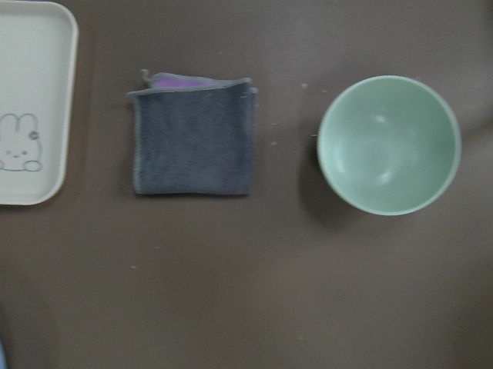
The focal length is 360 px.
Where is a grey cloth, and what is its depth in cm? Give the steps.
Position in the image: (194, 126)
Opposite edges: (135, 133), (253, 134)
Span in the image = sqrt((253 - 135)^2 + (134 - 133)^2) = 118 px
Actual span ≈ 12.7 cm
Depth = focal length * actual span / span in the image = 360 * 12.7 / 118 = 38.7 cm
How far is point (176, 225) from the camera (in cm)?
38.3
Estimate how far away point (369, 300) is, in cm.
38.1
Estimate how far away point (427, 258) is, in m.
0.39
